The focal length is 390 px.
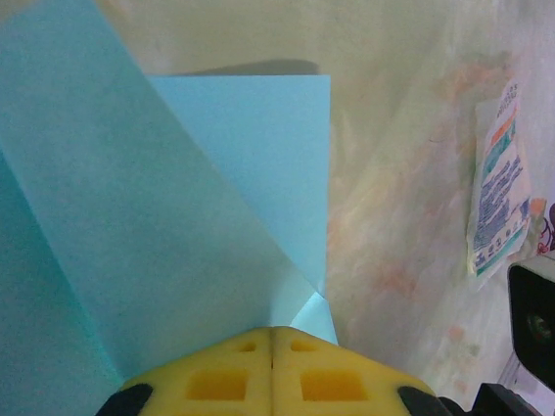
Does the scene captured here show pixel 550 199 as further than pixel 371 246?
Yes

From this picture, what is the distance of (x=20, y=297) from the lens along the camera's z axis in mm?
54

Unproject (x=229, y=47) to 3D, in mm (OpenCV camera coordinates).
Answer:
(-9, -31, 74)

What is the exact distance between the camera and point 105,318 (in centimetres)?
6.4

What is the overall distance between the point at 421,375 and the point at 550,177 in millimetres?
407

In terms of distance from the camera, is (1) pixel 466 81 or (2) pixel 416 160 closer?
(2) pixel 416 160

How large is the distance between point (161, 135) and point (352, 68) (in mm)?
65

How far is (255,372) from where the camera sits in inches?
2.70

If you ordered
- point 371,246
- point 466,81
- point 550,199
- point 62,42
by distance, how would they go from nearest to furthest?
point 62,42 → point 371,246 → point 466,81 → point 550,199

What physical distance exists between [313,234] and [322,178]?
15 millimetres

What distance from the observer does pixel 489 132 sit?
202 mm

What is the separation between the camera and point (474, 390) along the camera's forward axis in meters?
0.348

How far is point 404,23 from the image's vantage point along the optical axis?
4.93 inches

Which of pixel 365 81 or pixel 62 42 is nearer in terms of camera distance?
pixel 62 42

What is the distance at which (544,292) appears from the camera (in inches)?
4.94

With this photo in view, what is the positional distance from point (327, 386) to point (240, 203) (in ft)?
0.129

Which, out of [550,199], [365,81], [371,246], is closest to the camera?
[365,81]

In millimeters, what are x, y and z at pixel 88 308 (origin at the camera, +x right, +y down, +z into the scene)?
(-31, 16, 62)

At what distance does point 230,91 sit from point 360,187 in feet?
0.203

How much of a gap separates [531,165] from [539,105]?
57 mm

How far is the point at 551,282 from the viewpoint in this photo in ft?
0.398

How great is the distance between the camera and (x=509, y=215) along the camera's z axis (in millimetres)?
253

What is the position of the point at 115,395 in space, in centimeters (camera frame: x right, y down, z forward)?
(-2.6, 3.0, 6.1)
